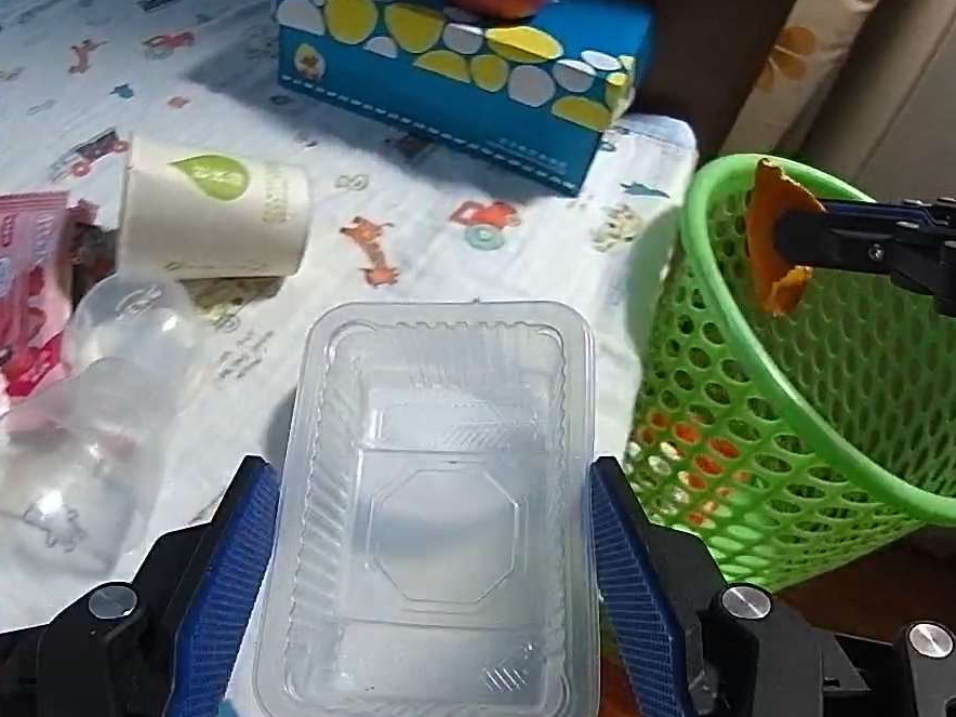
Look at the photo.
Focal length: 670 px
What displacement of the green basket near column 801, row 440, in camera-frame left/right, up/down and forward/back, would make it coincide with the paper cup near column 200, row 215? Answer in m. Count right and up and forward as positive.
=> [-0.266, 0.099, -0.007]
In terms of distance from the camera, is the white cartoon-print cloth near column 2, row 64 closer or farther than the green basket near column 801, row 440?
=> farther
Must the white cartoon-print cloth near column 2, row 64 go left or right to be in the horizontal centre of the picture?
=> right
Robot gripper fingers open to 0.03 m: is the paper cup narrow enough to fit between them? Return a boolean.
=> False
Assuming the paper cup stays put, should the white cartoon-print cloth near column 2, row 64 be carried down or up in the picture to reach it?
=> down
